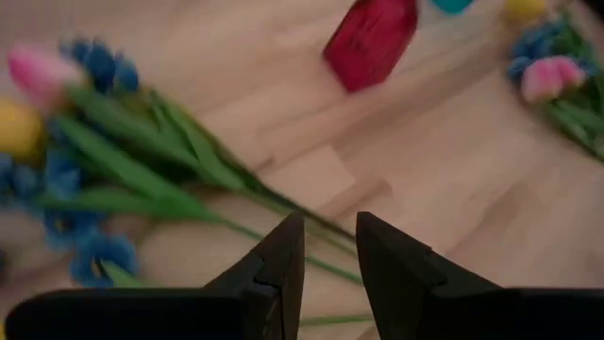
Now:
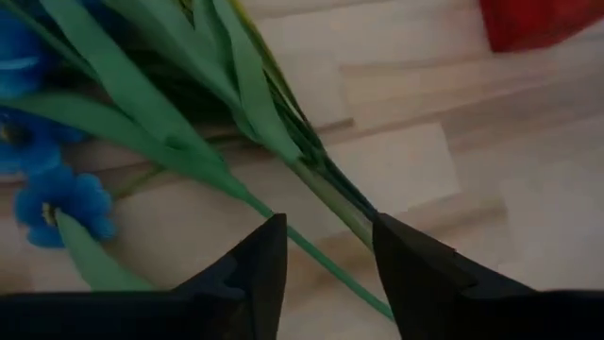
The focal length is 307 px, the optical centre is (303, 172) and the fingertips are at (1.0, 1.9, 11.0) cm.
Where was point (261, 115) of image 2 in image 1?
[213, 167]
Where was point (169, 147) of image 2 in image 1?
[162, 203]
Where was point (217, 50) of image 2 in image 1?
[180, 141]
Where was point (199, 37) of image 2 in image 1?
[167, 136]
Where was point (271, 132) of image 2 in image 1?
[224, 174]
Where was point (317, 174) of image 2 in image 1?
[260, 194]
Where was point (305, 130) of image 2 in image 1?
[245, 170]
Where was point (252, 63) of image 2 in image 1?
[201, 142]
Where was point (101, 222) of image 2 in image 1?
[131, 262]
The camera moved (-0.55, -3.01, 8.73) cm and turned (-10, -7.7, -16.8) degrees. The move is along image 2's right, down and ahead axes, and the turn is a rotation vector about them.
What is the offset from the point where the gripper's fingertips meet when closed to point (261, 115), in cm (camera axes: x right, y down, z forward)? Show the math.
Match in image 1: (213, 167)
Lens distortion: small
Corrected for the turn = (213, 167) rotated by (10, 7.7, 16.8) degrees = (267, 94)
Shift in y = 94 - 115 = -21 px
Pixels from centre = 94 - 172 = -78 px
Depth = (focal length * move down - pixels from centre * move ahead) / shift = (307 * (-3.01) - (-78) * 8.73) / (-21) = (-924.07 - (-680.94)) / (-21) = -243.13 / (-21) = 11.6 cm
Right of the camera = (x - centre x) * depth / focal length = (261 - 303) * 11.6 / 307 = -1.6 cm
Down from the camera = (y - centre y) * depth / focal length = (115 - 172) * 11.6 / 307 = -2.2 cm
From the fingertips = (right, down, depth) - fingertips = (-1.6, -2.2, 11.6) - (1.0, 1.9, 11.0) = (-2.6, -4.1, 0.6) cm
If I closed now, would that point be between the fingertips? no
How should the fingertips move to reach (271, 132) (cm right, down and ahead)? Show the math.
Match in image 1: (224, 174)
Lens distortion: small
Corrected for the turn = (224, 174) rotated by (10, 7.7, 16.8) degrees = (276, 104)
Shift in y = 104 - 132 = -28 px
Pixels from centre = 104 - 172 = -68 px
Depth = (focal length * move down - pixels from centre * move ahead) / shift = (307 * (-3.01) - (-68) * 8.73) / (-28) = (-924.07 - (-593.64)) / (-28) = -330.43 / (-28) = 11.8 cm
Right of the camera = (x - centre x) * depth / focal length = (271 - 303) * 11.8 / 307 = -1.2 cm
Down from the camera = (y - centre y) * depth / focal length = (132 - 172) * 11.8 / 307 = -1.5 cm
From the fingertips = (right, down, depth) - fingertips = (-1.2, -1.5, 11.8) - (1.0, 1.9, 11.0) = (-2.2, -3.4, 0.8) cm
If I closed now, would that point be between the fingertips? no
